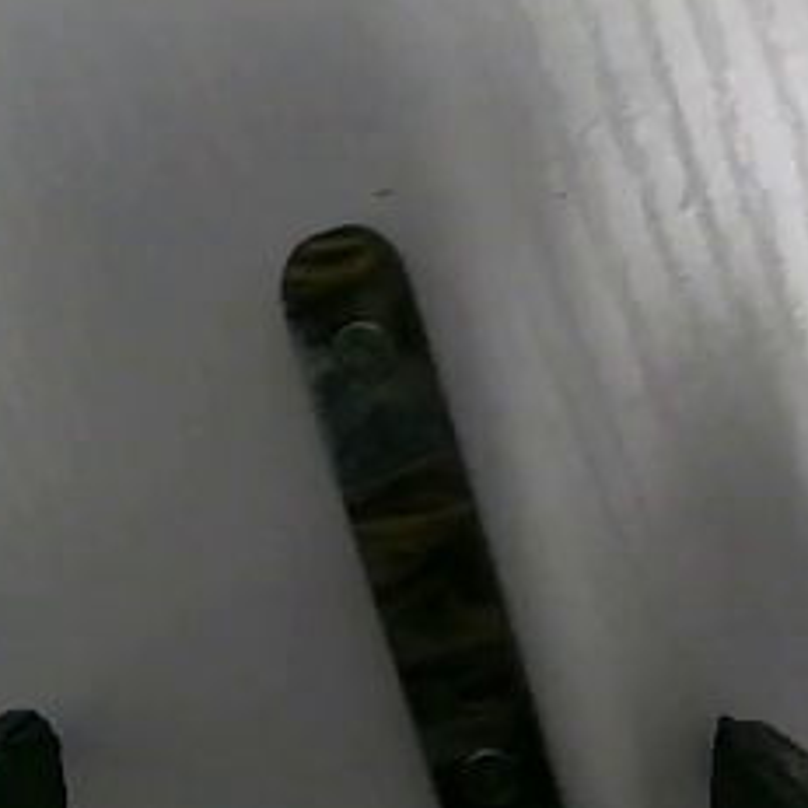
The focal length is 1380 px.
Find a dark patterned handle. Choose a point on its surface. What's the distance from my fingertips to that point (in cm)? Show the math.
Where the fingertips would meet: at (379, 748), depth ~ 14.9 cm
Dark patterned handle: at (463, 704), depth ~ 14.5 cm
Forward = object depth - fingertip depth = 14.5 - 14.9 = -0.4 cm
Right of the fingertips ~ 0.9 cm
Down from the fingertips ~ -0.5 cm
Straight-line distance = sqrt(forward**2 + right**2 + down**2) = sqrt((-0.4)**2 + 0.9**2 + (-0.5)**2) = 1.1 cm
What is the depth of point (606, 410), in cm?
14.1
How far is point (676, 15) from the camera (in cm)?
13.0
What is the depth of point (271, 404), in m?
0.14
